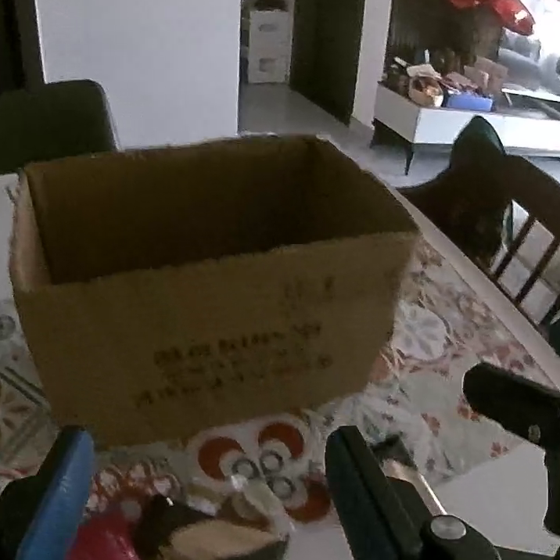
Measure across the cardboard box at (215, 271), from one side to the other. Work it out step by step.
True span ≈ 20.1 cm
Edges: (201, 145), (233, 421)
Span in the image = √((233 − 201)² + (421 − 145)²) = 278 px
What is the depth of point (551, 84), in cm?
239.5
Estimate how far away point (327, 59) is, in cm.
279.3
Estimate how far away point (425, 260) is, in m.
0.49
